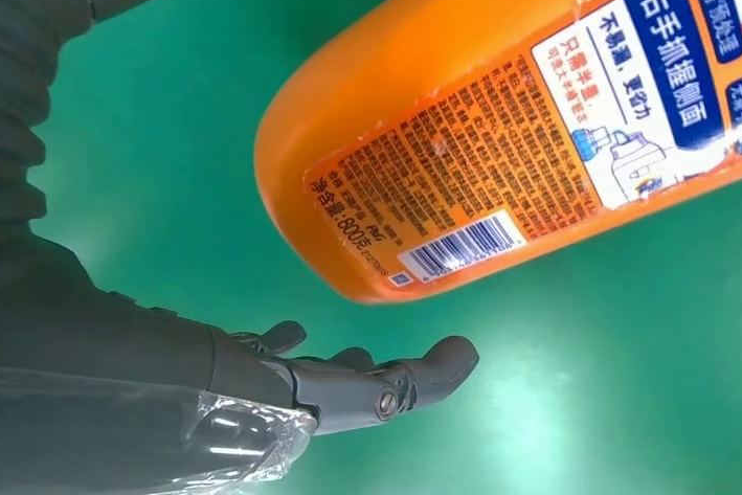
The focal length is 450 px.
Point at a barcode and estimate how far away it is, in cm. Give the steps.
Pixel: (489, 238)
Edges: (409, 269), (516, 226)
Size in pixels = √((516 − 409)² + (269 − 226)²) = 115 px
True size ≈ 3.4 cm
Distance = focal length × true size / size in pixels = 450 × 3.4 / 115 = 13.3 cm
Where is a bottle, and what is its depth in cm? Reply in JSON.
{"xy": [497, 122], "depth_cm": 10.4}
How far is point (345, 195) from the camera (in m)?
0.124
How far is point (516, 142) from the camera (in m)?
0.106
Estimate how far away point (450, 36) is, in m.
0.098
